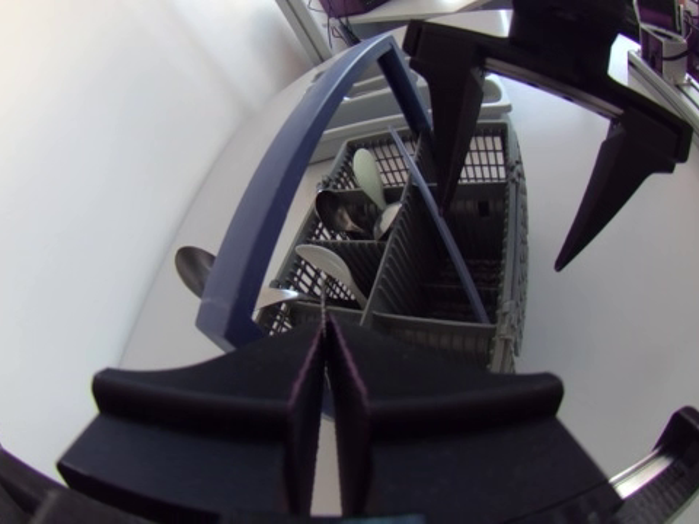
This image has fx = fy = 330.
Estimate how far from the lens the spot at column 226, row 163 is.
68.5 centimetres

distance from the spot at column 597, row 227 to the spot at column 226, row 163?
71.7 centimetres

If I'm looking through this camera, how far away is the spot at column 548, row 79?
11.3 centimetres

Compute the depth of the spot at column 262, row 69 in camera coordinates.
96.1 centimetres

